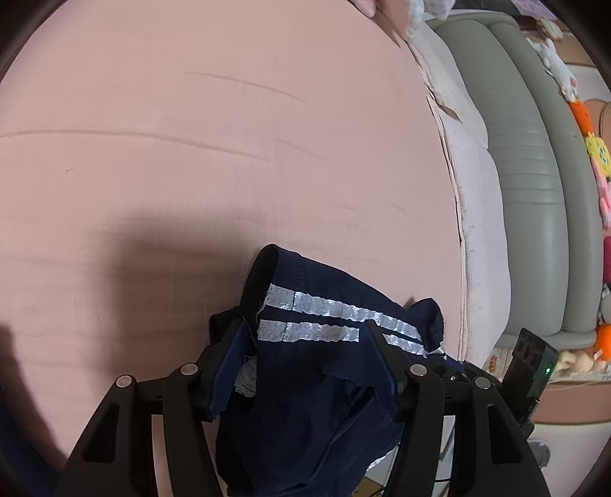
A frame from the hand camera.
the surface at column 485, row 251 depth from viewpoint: 47.9 centimeters
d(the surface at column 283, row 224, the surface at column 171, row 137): 9.2 centimeters
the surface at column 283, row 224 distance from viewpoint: 15.6 centimeters
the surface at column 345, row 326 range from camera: 15.2 centimeters
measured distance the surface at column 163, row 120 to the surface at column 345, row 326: 17.3 centimeters
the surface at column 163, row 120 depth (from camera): 10.3 centimeters
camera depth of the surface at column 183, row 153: 11.3 centimeters
